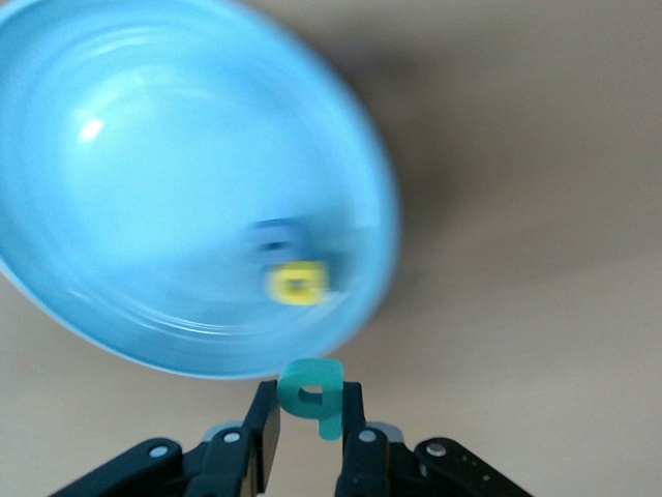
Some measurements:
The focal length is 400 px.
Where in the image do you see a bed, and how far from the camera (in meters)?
I can't find the bed in this picture.
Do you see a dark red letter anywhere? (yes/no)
No
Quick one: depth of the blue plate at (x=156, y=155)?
Approx. 0.186m
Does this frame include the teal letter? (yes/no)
Yes
